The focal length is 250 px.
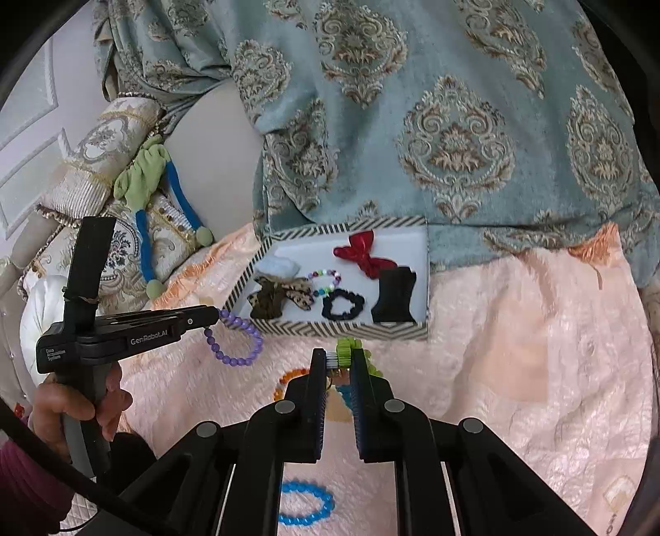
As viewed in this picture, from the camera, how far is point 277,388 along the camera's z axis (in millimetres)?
299

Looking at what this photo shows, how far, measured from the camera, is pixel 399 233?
44.4 cm

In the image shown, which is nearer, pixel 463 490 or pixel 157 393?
pixel 463 490

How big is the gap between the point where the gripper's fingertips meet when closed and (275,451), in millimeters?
77

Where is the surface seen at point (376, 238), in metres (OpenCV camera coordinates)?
(0.081, -0.100, 0.459)

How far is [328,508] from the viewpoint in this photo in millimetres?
169

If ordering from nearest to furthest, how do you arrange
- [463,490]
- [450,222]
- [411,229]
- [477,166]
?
[463,490] → [477,166] → [450,222] → [411,229]

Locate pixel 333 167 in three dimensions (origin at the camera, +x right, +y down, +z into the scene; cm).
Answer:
(0.3, -24.5, 45.4)

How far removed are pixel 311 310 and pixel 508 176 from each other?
15.59 inches

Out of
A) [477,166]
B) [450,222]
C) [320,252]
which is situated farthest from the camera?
[320,252]

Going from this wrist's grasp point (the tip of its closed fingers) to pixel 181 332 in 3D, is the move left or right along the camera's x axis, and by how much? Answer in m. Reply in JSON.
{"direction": "left", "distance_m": 0.124}

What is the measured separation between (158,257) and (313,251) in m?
0.59

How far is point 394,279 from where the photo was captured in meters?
0.34

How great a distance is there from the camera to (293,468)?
0.21 metres

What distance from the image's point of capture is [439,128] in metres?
0.34

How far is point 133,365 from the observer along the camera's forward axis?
1.363 ft

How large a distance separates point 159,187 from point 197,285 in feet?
1.89

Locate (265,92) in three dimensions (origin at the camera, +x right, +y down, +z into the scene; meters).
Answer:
(-0.148, -0.442, 0.419)

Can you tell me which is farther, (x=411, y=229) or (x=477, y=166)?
(x=411, y=229)

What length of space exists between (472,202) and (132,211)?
3.336ft

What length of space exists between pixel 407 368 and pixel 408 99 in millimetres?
441

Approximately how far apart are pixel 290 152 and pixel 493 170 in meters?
0.40

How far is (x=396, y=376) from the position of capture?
0.883 ft

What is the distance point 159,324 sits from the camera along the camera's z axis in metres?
0.15

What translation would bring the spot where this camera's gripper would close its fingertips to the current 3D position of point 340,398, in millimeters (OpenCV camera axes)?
(8, 82, 139)

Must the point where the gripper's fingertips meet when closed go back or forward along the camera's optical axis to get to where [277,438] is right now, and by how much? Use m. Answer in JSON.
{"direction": "back", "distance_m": 0.068}

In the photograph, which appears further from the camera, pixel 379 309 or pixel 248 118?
pixel 248 118
